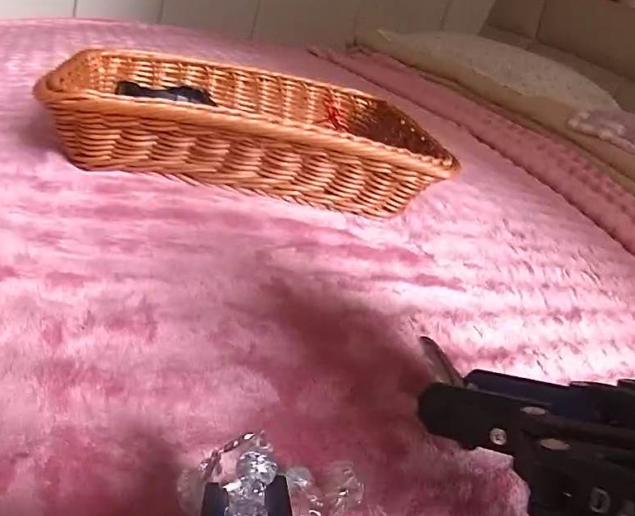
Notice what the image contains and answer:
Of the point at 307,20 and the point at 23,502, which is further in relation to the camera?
the point at 307,20

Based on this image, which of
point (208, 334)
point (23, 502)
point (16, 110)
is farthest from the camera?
point (16, 110)

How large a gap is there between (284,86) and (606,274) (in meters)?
0.39

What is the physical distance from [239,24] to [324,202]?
2.03 metres

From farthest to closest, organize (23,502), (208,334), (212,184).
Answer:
(212,184) → (208,334) → (23,502)

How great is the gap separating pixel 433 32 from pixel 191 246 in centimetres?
159.3

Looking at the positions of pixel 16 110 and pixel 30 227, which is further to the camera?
pixel 16 110

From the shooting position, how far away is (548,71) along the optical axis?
121.8 cm

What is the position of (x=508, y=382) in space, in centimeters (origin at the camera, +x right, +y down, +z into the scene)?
(7.4, 4.4, 18.2)

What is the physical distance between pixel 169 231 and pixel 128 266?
45mm

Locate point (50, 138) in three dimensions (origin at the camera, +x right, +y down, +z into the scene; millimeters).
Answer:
(-199, -102, 348)

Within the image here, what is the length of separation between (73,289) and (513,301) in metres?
0.28

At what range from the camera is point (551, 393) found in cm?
17.0

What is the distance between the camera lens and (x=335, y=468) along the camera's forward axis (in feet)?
0.52

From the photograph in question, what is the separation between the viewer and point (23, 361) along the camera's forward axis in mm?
155

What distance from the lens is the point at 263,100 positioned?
0.46 meters

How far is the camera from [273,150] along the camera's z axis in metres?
0.32

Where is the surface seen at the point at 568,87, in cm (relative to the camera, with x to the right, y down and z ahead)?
(66.0, -47.7, 117.8)

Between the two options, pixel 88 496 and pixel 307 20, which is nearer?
pixel 88 496

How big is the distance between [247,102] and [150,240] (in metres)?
0.25

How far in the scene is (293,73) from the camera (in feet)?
3.19

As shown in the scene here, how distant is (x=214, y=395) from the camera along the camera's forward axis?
0.17 meters

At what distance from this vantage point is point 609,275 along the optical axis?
49.9 cm
